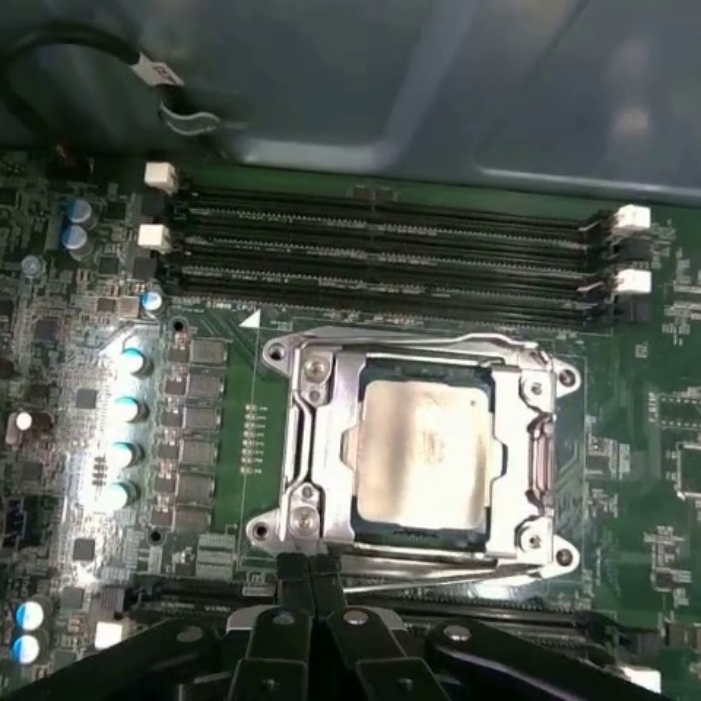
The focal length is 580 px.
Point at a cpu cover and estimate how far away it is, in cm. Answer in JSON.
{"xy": [320, 438], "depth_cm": 17.7}
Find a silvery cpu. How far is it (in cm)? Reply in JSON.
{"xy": [425, 447], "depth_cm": 17.5}
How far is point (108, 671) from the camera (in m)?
0.093
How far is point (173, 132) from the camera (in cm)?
18.2
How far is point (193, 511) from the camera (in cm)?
17.5
